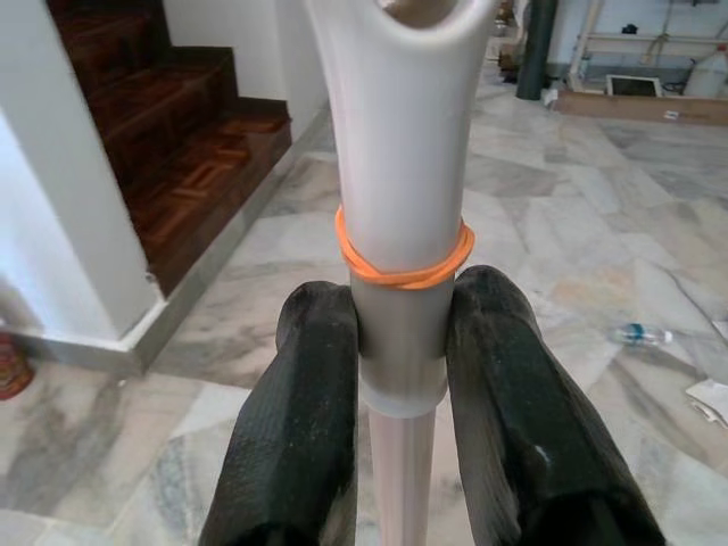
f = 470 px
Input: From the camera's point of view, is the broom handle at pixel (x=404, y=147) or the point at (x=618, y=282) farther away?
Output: the point at (x=618, y=282)
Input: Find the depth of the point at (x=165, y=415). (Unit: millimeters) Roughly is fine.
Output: 932 millimeters
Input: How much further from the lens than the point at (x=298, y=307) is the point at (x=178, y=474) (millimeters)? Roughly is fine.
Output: 758 millimeters
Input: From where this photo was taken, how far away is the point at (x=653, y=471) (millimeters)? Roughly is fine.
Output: 832 millimeters
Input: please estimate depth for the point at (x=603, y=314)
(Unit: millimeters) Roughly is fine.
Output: 1127 millimeters
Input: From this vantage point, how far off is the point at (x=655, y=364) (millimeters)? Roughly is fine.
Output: 1007 millimeters
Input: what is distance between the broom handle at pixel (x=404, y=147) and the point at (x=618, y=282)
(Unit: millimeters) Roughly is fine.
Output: 1330 millimeters
